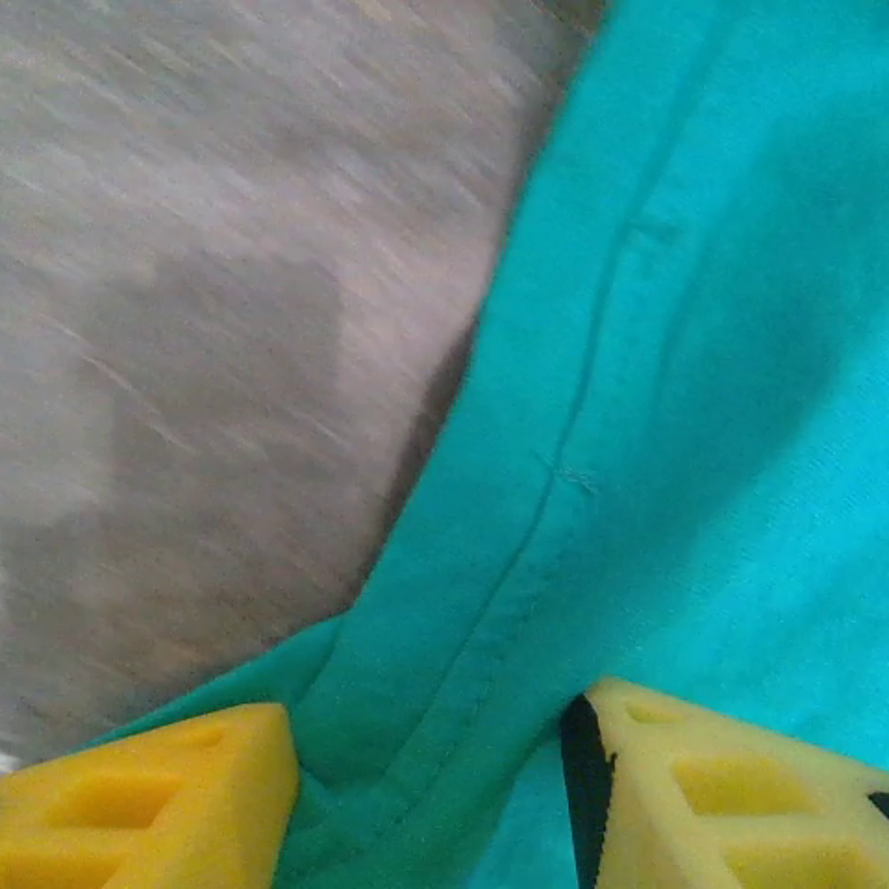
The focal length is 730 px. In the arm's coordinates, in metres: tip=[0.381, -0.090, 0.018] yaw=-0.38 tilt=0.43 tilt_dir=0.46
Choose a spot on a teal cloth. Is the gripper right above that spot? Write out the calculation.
Teal cloth: at (719, 476)
Where the gripper would land: (417, 710)
Offset right in the image ≈ 0.042 m
Offset up in the image ≈ 0.029 m
Image right, in the arm's axes = (cos(yaw), sin(yaw)) = (cos(-0.38), sin(-0.38)) = (0.929, -0.371)
Image up, in the arm's axes = (-sin(yaw), cos(yaw)) = (0.371, 0.929)
Move = offset right × image right + offset up × image up = 0.042 × (0.929, -0.371) + 0.029 × (0.371, 0.929) = (0.050, 0.011) m
Goal = tip + move = (0.381, -0.090) + (0.050, 0.011) = (0.431, -0.079) m
Length of the move = √(0.050² + 0.011²) = 0.051 m
Lined up (within 0.02 m)? 0.051 ≥ 0.02, so no
